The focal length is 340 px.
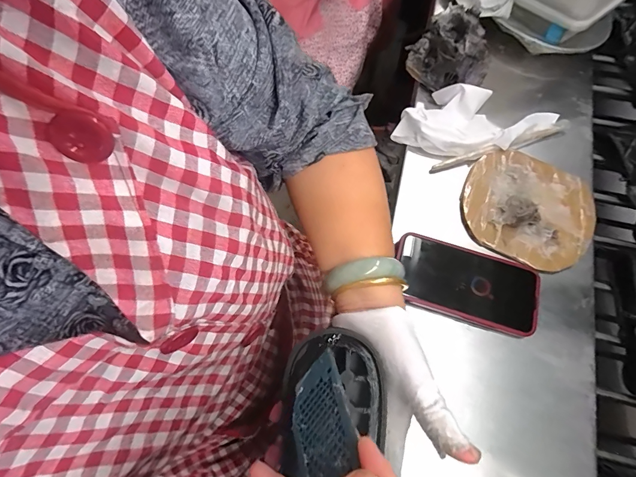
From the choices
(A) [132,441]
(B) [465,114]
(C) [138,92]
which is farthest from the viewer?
(B) [465,114]

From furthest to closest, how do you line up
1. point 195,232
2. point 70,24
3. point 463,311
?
point 463,311, point 195,232, point 70,24

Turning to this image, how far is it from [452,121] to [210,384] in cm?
40.9

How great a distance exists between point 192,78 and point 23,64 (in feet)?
0.230

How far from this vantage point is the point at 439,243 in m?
0.387

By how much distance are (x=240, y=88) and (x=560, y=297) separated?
40.1cm

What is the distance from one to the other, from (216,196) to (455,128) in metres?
0.356

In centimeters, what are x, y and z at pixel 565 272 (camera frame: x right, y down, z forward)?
(28.6, 4.0, 39.3)

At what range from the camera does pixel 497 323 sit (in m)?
0.364

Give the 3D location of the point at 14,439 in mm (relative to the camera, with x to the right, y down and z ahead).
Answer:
(-151, 100, 169)

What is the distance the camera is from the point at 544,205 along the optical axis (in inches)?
16.23

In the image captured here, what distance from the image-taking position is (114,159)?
158 mm

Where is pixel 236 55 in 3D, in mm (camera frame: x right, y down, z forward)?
(-50, -112, 208)

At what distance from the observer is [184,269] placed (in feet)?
0.602

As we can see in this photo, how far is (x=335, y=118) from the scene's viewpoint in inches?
11.27

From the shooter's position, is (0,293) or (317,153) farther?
(317,153)

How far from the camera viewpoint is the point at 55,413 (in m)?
0.180

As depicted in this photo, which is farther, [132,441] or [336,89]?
[336,89]

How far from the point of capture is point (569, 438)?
1.136 feet

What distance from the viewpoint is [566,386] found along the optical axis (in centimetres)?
35.8

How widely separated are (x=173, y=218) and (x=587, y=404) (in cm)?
43.8

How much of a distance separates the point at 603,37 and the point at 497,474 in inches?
22.95
